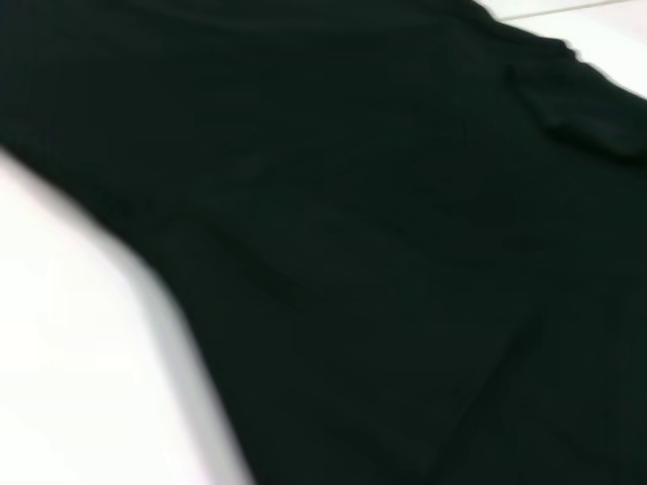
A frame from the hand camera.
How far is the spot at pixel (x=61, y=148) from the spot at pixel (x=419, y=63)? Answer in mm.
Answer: roughly 318 millimetres
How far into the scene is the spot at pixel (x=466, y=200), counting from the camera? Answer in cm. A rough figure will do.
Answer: roughly 39 centimetres
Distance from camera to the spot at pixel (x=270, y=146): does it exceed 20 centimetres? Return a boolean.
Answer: true
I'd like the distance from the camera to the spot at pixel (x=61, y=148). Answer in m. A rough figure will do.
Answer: roughly 0.37 metres
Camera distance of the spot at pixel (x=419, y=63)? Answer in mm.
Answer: roughly 547 millimetres
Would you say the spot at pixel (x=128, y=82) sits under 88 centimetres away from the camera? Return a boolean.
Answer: true
